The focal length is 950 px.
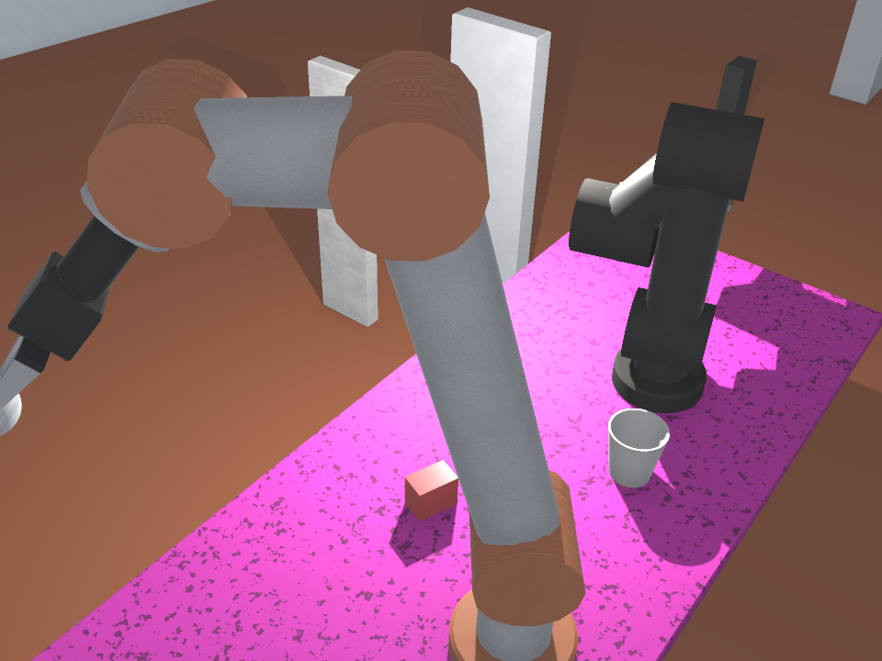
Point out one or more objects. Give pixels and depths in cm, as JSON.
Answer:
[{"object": "cup", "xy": [637, 435], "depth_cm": 127.3}]

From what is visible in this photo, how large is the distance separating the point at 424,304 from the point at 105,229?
0.868 feet

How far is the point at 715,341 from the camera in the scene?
4.927ft

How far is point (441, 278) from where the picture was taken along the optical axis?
696 mm

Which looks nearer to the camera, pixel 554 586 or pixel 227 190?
pixel 227 190

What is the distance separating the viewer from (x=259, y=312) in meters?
2.572

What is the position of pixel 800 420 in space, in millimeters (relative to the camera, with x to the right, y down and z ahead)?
(517, 129, 1364)

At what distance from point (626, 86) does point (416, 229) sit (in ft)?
10.991

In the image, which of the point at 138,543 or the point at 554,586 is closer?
the point at 554,586

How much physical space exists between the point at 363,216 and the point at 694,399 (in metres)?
0.854

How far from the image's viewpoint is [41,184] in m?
3.072

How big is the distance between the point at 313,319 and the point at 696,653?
129.3 cm

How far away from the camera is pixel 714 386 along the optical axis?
1.417 m

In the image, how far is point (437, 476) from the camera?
1194 millimetres

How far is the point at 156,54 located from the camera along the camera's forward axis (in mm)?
3919

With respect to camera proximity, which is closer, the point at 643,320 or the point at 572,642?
the point at 572,642

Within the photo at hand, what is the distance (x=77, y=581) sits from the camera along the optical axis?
187.7 centimetres

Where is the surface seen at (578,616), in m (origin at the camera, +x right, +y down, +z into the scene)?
(0.159, 0.330, 1.096)
